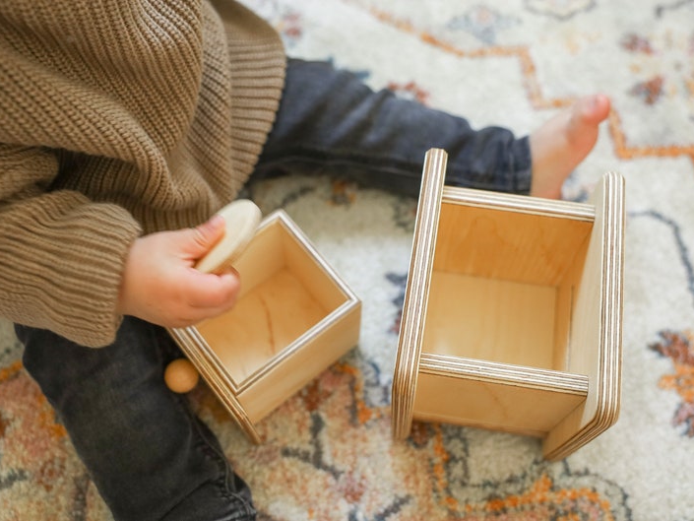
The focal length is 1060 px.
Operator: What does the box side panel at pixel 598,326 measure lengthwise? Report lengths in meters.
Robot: 0.168 meters
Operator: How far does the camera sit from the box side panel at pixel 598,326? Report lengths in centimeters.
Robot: 63.9 centimeters
